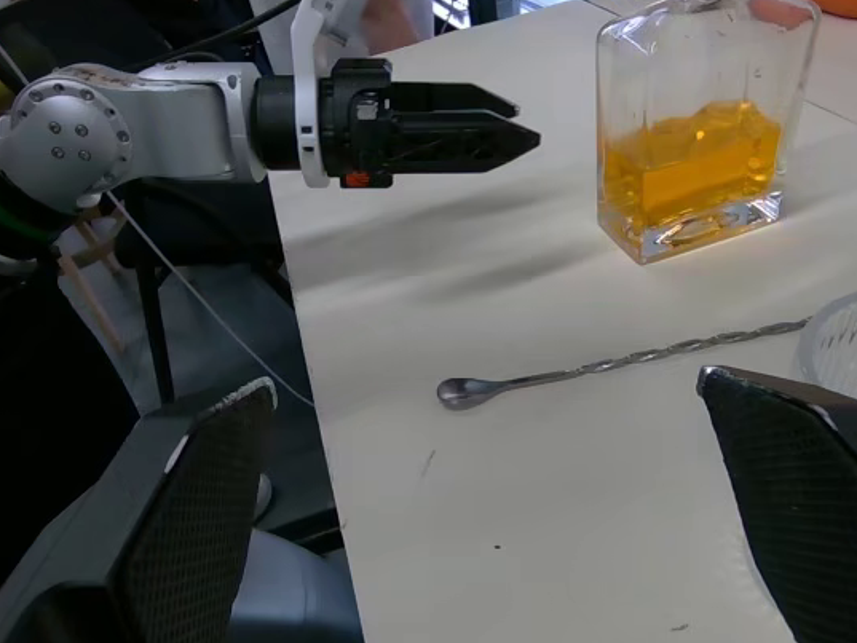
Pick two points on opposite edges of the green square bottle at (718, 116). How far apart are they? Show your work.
True size ≈ 10.4 cm
Edge pixels: (599, 116), (797, 116)
Apparent size = 797 - 599 = 198 px
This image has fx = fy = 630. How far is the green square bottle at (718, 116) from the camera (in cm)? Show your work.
Distance = focal length × true size / apparent size = 630 × 10.4 / 198 = 33.1 cm
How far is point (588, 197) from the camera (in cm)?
41.9
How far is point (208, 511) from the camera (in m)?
0.075
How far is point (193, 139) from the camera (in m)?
0.311
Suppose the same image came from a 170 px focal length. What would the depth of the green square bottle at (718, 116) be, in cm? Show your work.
Distance = focal length × true size / apparent size = 170 × 10.4 / 198 = 8.9 cm
